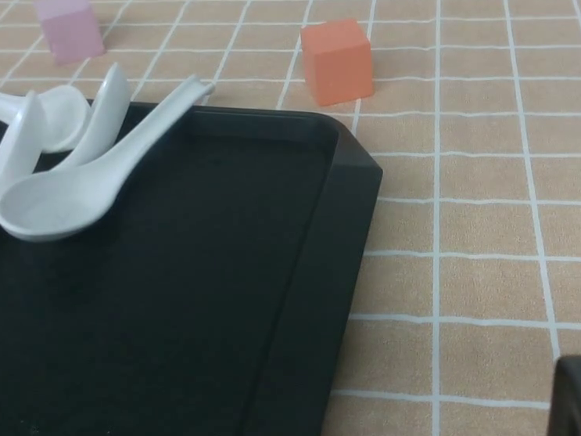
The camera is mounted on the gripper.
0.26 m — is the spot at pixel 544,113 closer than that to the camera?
no
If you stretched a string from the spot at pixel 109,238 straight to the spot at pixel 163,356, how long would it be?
The distance is about 86 mm.
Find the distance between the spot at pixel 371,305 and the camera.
309 mm, roughly.
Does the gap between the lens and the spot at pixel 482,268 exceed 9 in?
yes
